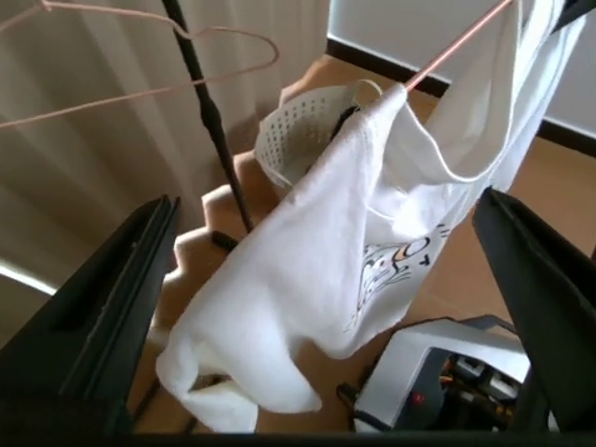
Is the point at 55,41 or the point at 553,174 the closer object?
the point at 55,41

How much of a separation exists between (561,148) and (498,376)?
1076mm

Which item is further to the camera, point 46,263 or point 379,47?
point 379,47

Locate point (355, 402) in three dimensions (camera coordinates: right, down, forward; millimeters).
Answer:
(147, 455, 1018)

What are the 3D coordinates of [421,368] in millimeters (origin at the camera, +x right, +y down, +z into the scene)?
(319, 373, 1036)

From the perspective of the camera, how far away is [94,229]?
3.462 ft

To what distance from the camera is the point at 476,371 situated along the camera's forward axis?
1085mm

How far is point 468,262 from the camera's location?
4.669ft

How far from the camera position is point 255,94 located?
58.77 inches

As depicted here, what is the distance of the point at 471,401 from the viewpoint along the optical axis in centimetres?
101.1

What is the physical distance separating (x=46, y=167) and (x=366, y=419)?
0.922 meters

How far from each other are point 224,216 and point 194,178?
244 millimetres

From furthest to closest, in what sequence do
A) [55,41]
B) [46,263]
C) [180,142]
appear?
[180,142] > [46,263] > [55,41]

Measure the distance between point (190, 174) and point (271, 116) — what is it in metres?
0.336

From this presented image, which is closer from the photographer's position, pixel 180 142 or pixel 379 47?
pixel 180 142

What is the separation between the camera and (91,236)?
3.479 feet

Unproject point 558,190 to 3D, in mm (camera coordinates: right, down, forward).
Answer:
(1006, -127, 1549)

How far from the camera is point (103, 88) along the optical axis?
857 mm

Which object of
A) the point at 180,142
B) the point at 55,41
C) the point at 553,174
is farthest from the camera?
the point at 553,174

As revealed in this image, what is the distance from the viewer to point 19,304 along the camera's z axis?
92.9 cm

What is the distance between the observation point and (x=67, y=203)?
3.053 feet

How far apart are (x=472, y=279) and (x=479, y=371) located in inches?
15.39

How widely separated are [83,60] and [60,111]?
4.32 inches
